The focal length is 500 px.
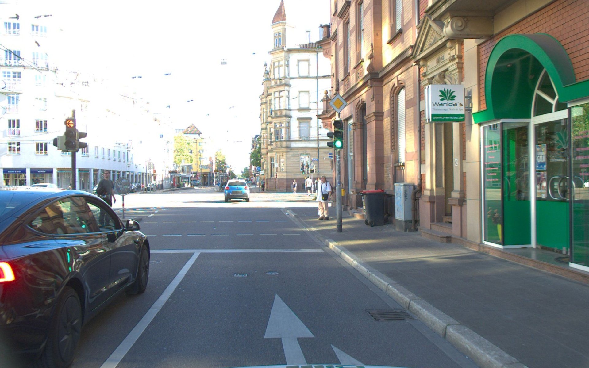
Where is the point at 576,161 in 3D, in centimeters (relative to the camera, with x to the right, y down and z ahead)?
(390, -27, 696)

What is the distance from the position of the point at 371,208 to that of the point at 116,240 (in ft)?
35.5

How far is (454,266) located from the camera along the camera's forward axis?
8303 millimetres

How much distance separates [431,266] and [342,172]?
46.3ft

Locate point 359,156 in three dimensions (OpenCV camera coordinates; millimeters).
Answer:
(2371, -934, 19687)

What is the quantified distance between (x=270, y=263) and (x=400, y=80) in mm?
7817

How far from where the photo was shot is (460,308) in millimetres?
5761

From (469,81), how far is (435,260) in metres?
3.63

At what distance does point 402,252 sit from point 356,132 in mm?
10414

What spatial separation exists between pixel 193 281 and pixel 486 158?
5971mm

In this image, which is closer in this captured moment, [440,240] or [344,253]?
[344,253]

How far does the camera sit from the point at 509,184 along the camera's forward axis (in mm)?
9130

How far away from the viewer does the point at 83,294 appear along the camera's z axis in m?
4.29

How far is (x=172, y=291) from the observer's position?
23.2 feet

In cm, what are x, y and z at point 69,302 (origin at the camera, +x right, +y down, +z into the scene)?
(-184, 93, 395)

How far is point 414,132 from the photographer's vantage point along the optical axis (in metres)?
13.9

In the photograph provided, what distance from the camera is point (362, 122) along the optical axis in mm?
19545

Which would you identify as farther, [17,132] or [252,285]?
[17,132]

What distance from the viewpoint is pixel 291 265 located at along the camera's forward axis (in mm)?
9258

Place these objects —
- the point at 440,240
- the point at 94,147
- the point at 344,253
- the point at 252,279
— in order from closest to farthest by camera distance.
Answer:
the point at 252,279 < the point at 344,253 < the point at 440,240 < the point at 94,147

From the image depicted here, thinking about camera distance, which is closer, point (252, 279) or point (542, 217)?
point (252, 279)

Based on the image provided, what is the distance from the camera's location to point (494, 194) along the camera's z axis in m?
9.68

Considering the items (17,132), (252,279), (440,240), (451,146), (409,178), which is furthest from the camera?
(17,132)
